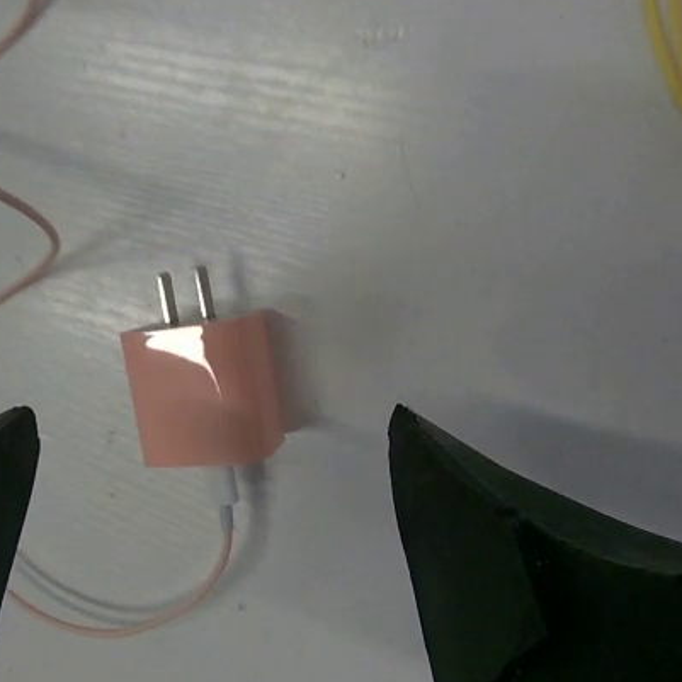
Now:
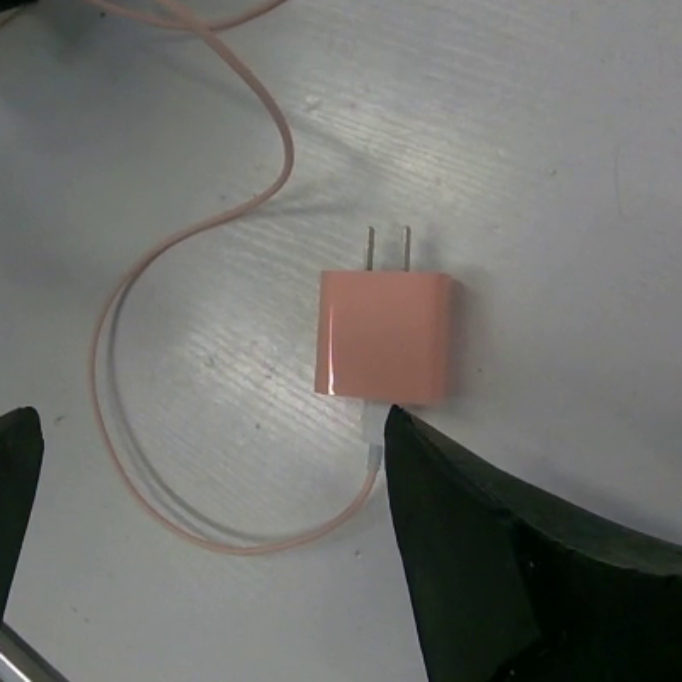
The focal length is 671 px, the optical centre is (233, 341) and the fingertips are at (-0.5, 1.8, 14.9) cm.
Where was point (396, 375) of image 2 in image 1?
[224, 435]
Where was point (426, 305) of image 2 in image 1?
[240, 352]
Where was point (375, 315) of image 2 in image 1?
[184, 377]
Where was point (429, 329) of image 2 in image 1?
[250, 377]
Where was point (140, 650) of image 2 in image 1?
out of view
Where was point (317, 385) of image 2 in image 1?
[146, 460]
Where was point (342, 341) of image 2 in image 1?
[160, 409]
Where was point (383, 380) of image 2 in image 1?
[212, 443]
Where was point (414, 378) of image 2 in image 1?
[243, 434]
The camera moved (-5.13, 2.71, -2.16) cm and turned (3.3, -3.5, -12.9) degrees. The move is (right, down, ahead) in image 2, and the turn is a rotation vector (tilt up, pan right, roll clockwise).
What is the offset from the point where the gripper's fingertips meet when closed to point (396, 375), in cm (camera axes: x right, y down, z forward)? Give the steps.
Match in image 1: (224, 435)
Lens distortion: small
Without the rotation = (224, 435) rotated by (-3.3, 3.5, 12.9) degrees = (239, 475)
Disparity in x = 239 - 396 = -157 px
Pixels from centre = 239 - 233 = 6 px
Depth = (focal length × move right - pixels from centre × move ahead) / disparity = (671 × (-5.13) - 6 × (-2.16)) / (-157) = (-3442.23 - (-12.96)) / (-157) = -3429.27 / (-157) = 21.8 cm
Right of the camera = (x - centre x) × depth / focal length = (396 - 233) × 21.8 / 671 = 5.3 cm
Down from the camera = (y - centre y) × depth / focal length = (375 - 341) × 21.8 / 671 = 1.1 cm
Offset = (right, down, depth) - fingertips = (5.3, 1.1, 21.8) - (-0.5, 1.8, 14.9) = (5.8, -0.7, 6.9) cm
If I closed now, would that point be between the fingertips? no
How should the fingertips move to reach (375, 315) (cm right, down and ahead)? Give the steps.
Match in image 1: (184, 377)
Lens distortion: small
Without the rotation = (184, 377) rotated by (-3.3, 3.5, 12.9) degrees = (213, 408)
Disparity in x = 213 - 375 = -162 px
Pixels from centre = 213 - 233 = -20 px
Depth = (focal length × move right - pixels from centre × move ahead) / disparity = (671 × (-5.13) - (-20) × (-2.16)) / (-162) = (-3442.23 - 43.2) / (-162) = -3485.43 / (-162) = 21.5 cm
Right of the camera = (x - centre x) × depth / focal length = (375 - 233) × 21.5 / 671 = 4.5 cm
Down from the camera = (y - centre y) × depth / focal length = (315 - 341) × 21.5 / 671 = -0.8 cm
Offset = (right, down, depth) - fingertips = (4.5, -0.8, 21.5) - (-0.5, 1.8, 14.9) = (5.0, -2.6, 6.6) cm
If I closed now, would that point be between the fingertips? no
